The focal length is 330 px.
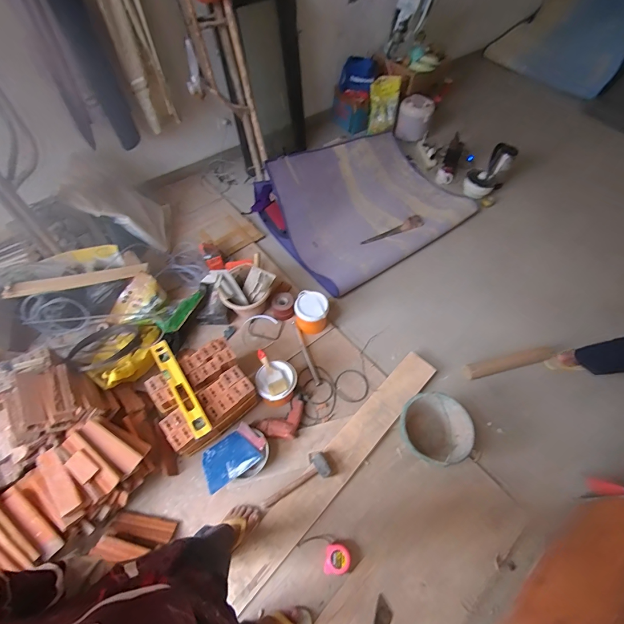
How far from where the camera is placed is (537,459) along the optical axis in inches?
54.13

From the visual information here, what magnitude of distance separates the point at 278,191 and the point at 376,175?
0.744m

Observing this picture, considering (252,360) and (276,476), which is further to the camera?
(252,360)

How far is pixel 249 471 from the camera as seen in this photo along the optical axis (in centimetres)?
127.4

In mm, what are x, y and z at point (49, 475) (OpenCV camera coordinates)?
(-870, 543, 1099)

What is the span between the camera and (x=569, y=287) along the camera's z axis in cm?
183.8

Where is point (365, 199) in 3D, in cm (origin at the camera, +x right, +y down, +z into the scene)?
(34.7, -72.8, 215.1)

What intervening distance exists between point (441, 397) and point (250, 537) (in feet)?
2.923

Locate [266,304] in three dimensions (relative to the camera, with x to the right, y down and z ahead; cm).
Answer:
(-24.7, -4.1, 177.8)

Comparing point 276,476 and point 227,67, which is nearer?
point 276,476

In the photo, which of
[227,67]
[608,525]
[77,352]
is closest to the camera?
[608,525]

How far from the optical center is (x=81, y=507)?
108.0cm

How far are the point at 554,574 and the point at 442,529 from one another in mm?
346

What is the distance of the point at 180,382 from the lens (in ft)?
4.158

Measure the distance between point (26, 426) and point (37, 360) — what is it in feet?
1.020

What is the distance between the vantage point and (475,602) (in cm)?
115.5

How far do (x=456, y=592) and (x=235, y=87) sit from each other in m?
2.475

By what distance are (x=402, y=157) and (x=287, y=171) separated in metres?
0.980

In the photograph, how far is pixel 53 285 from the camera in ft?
5.000

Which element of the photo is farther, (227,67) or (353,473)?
(227,67)

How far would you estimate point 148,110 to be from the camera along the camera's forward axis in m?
1.712

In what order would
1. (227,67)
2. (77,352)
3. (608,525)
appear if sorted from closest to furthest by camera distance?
(608,525) → (77,352) → (227,67)

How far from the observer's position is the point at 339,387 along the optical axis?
153.7cm
